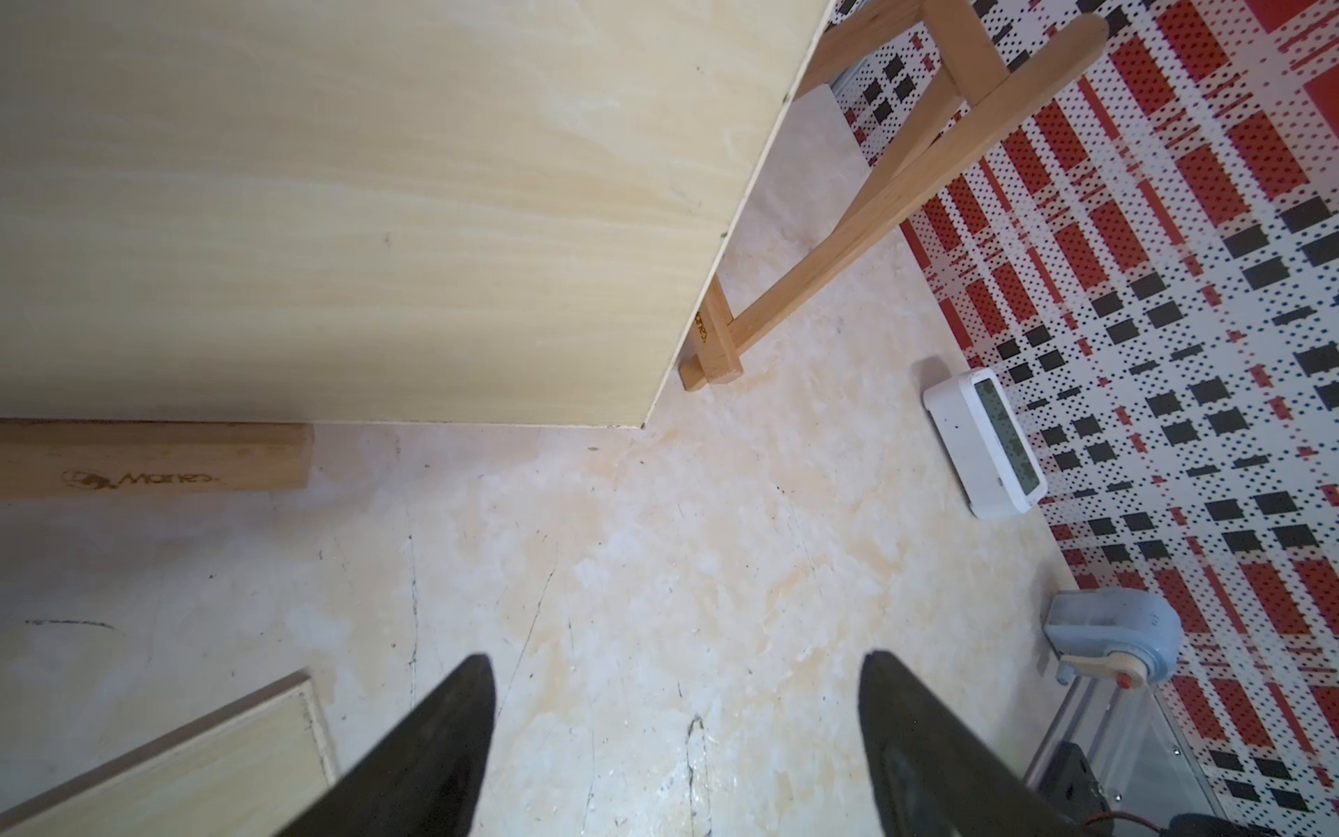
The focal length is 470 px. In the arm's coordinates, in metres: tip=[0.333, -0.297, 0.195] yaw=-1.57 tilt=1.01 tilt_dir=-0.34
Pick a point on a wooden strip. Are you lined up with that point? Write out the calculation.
Wooden strip: pixel (848, 39)
Going straight down, the gripper lands at: (510, 669)
Gap right in the picture ≈ 0.115 m
Gap up in the picture ≈ 0.318 m
Picture right, in the arm's axes = (cos(yaw), sin(yaw)) = (cos(-1.57), sin(-1.57)) = (0.001, -1.000)
Picture up, in the arm's axes = (-sin(yaw), cos(yaw)) = (1.000, 0.001)
Move = gap right × picture right + gap up × picture up = 0.115 × (0.001, -1.000) + 0.318 × (1.000, 0.001) = (0.318, -0.115) m
Target = tip + move = (0.333, -0.297) + (0.318, -0.115) = (0.651, -0.412) m
Distance to move = √(0.318² + (-0.115)²) = 0.338 m
Lined up (within 0.02 m)? 0.338 ≥ 0.02, so no
